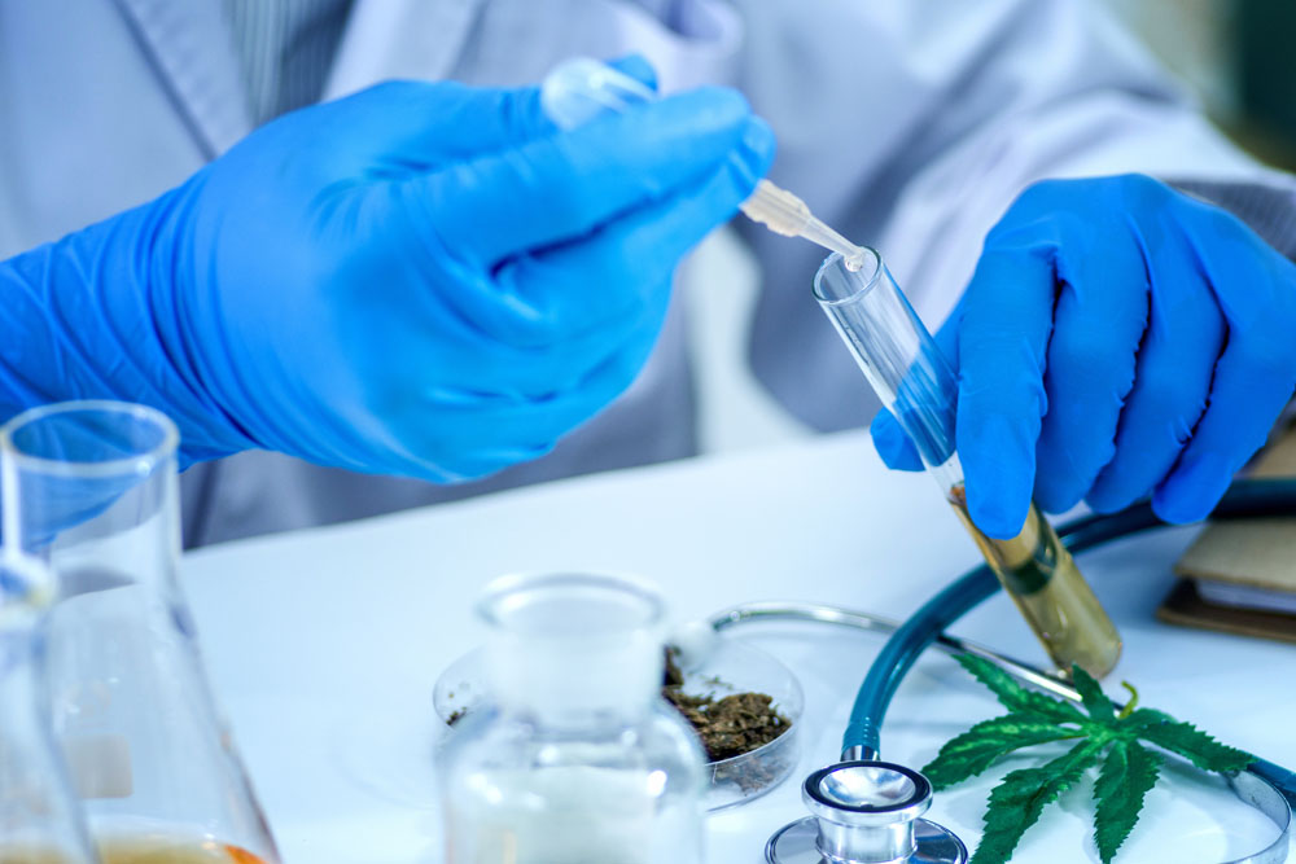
> What distance separates the glass test tube seen at (931, 432) from the camera (m)?
0.471 m
> What distance separates the clear petri dish seen at (699, 682) from the camera (m)?
0.463 m
> The length of the glass test tube seen at (931, 432) is what (m)?
0.128 m
> Sanity check: how long is the clear petri dish seen at (699, 682) really (m)?
0.091 m
